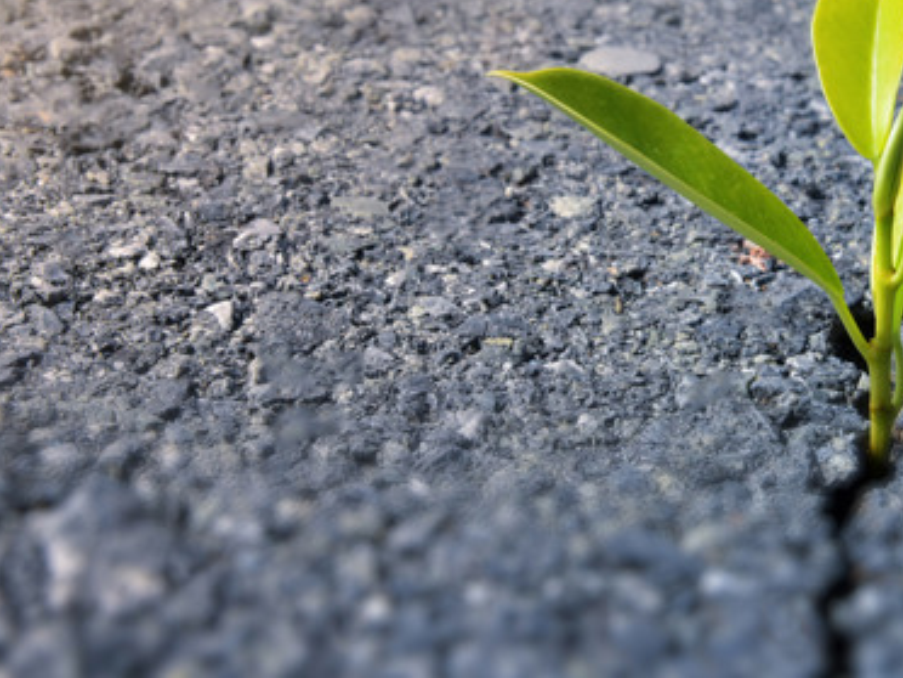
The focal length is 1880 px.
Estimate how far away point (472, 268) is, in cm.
27.8
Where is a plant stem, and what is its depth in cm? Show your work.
Position in the image: (884, 343)
Opposite edges: (882, 462), (887, 205)
Apparent size = √((887 - 882)² + (462 - 205)²) = 257 px
True size ≈ 3.3 cm
Depth = focal length × true size / apparent size = 1880 × 3.3 / 257 = 24.1 cm
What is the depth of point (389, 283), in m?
0.274
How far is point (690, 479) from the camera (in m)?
0.240
